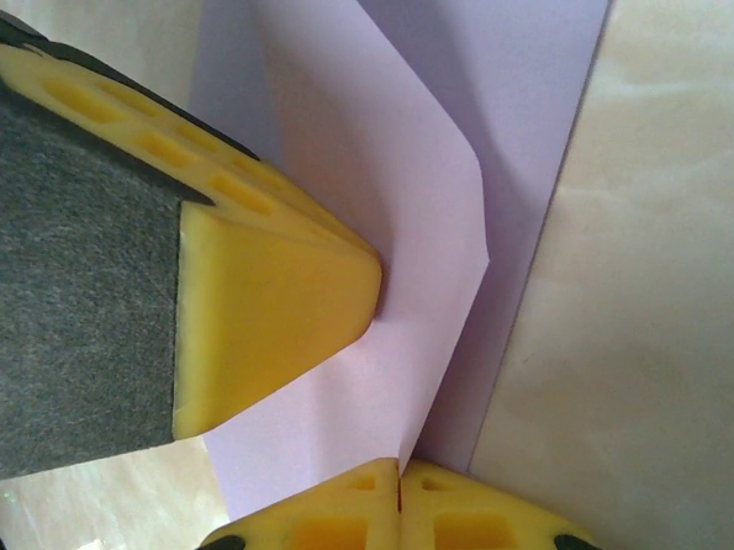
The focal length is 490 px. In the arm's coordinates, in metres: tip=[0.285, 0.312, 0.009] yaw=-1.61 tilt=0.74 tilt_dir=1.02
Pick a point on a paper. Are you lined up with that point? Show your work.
Paper: at (371, 144)
Spot straight below the gripper: (401, 482)
Gap right in the image ≈ -0.006 m
Gap up in the image ≈ 0.064 m
Image right, in the arm's axes = (cos(yaw), sin(yaw)) = (cos(-1.61), sin(-1.61)) = (-0.039, -0.999)
Image up, in the arm's axes = (-sin(yaw), cos(yaw)) = (0.999, -0.039)
Move = gap right · image right + gap up · image up = -0.006 · (-0.039, -0.999) + 0.064 · (0.999, -0.039) = (0.064, 0.003) m
New position = tip + move = (0.285, 0.312) + (0.064, 0.003) = (0.349, 0.315) m
Distance to move = √(0.064² + 0.003²) = 0.064 m
Lined up (within 0.02 m)? 0.064 ≥ 0.02, so no
